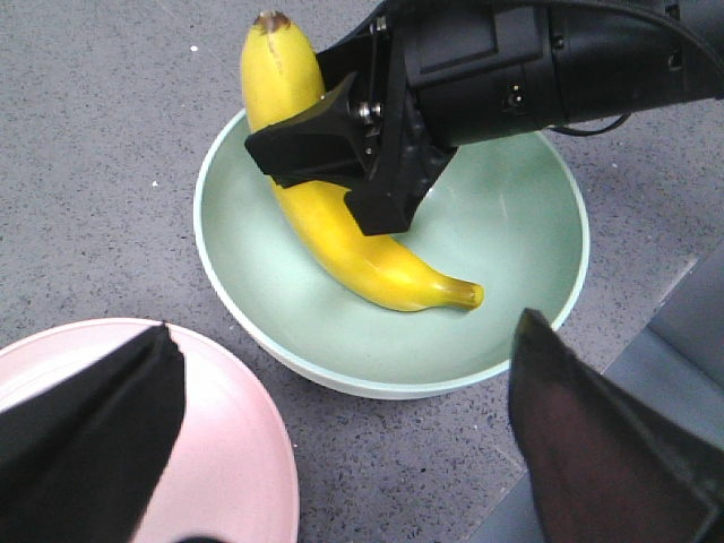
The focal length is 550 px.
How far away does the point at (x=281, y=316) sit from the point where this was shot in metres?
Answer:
0.310
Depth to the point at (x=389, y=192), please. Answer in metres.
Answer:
0.191
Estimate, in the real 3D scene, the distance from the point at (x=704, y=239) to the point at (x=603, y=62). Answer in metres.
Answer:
0.281
